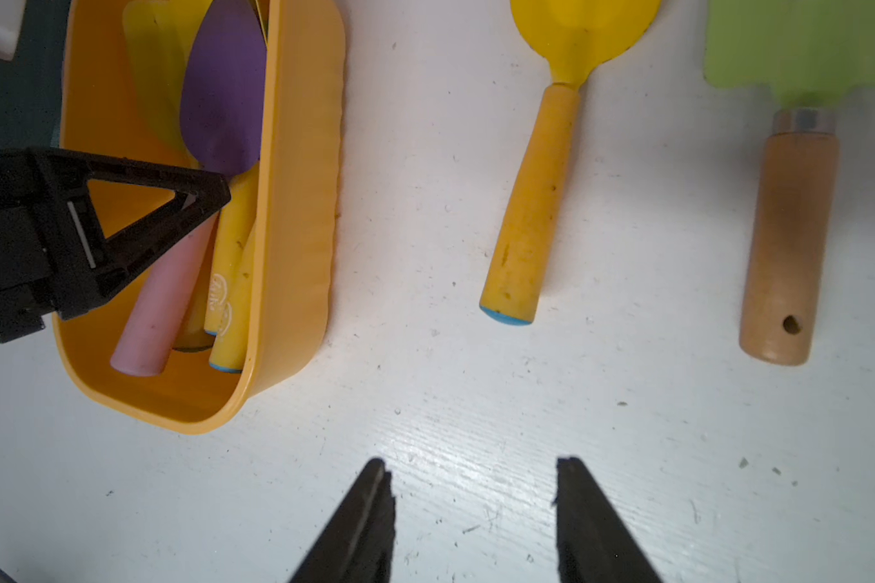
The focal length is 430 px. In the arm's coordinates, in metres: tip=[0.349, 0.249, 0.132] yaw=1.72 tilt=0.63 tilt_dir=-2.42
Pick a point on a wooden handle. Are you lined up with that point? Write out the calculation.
Wooden handle: pixel (792, 237)
Going straight down, the gripper lands at: (562, 361)
Offset right in the picture ≈ 0.086 m
Offset up in the picture ≈ 0.053 m
Picture right, in the arm's axes = (cos(yaw), sin(yaw)) = (cos(1.72), sin(1.72)) = (-0.149, 0.989)
Picture up, in the arm's axes = (-sin(yaw), cos(yaw)) = (-0.989, -0.149)
Move = offset right * picture right + offset up * picture up = 0.086 * (-0.149, 0.989) + 0.053 * (-0.989, -0.149) = (-0.065, 0.077) m
Target = tip + move = (0.349, 0.249) + (-0.065, 0.077) = (0.284, 0.326) m
Distance to move = sqrt((-0.065)^2 + 0.077^2) = 0.101 m
Lined up (within 0.02 m)? 0.101 >= 0.02, so no
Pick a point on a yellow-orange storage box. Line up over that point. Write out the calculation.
Yellow-orange storage box: pixel (305, 118)
Going straight down, the gripper lands at: (562, 361)
Offset right in the picture ≈ -0.116 m
Offset up in the picture ≈ 0.109 m
Picture right, in the arm's axes = (cos(yaw), sin(yaw)) = (cos(1.72), sin(1.72)) = (-0.149, 0.989)
Picture up, in the arm's axes = (-sin(yaw), cos(yaw)) = (-0.989, -0.149)
Move = offset right * picture right + offset up * picture up = -0.116 * (-0.149, 0.989) + 0.109 * (-0.989, -0.149) = (-0.091, -0.131) m
Target = tip + move = (0.349, 0.249) + (-0.091, -0.131) = (0.258, 0.118) m
Distance to move = sqrt((-0.091)^2 + (-0.131)^2) = 0.160 m
Lined up before moving (within 0.02 m)? 0.160 >= 0.02, so no
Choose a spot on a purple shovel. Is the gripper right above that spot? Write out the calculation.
Purple shovel: pixel (222, 77)
Going straight down, the gripper lands at: (562, 361)
Offset right in the picture ≈ -0.184 m
Offset up in the picture ≈ 0.141 m
Picture right, in the arm's axes = (cos(yaw), sin(yaw)) = (cos(1.72), sin(1.72)) = (-0.149, 0.989)
Picture up, in the arm's axes = (-sin(yaw), cos(yaw)) = (-0.989, -0.149)
Move = offset right * picture right + offset up * picture up = -0.184 * (-0.149, 0.989) + 0.141 * (-0.989, -0.149) = (-0.112, -0.203) m
Target = tip + move = (0.349, 0.249) + (-0.112, -0.203) = (0.237, 0.046) m
Distance to move = sqrt((-0.112)^2 + (-0.203)^2) = 0.232 m
Lined up (within 0.02 m)? 0.232 >= 0.02, so no
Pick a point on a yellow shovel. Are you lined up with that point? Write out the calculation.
Yellow shovel: pixel (572, 51)
Going straight down, the gripper lands at: (562, 361)
Offset right in the picture ≈ 0.008 m
Offset up in the picture ≈ 0.134 m
Picture right, in the arm's axes = (cos(yaw), sin(yaw)) = (cos(1.72), sin(1.72)) = (-0.149, 0.989)
Picture up, in the arm's axes = (-sin(yaw), cos(yaw)) = (-0.989, -0.149)
Move = offset right * picture right + offset up * picture up = 0.008 * (-0.149, 0.989) + 0.134 * (-0.989, -0.149) = (-0.134, -0.012) m
Target = tip + move = (0.349, 0.249) + (-0.134, -0.012) = (0.215, 0.237) m
Distance to move = sqrt((-0.134)^2 + (-0.012)^2) = 0.135 m
Lined up (within 0.02 m)? 0.135 >= 0.02, so no
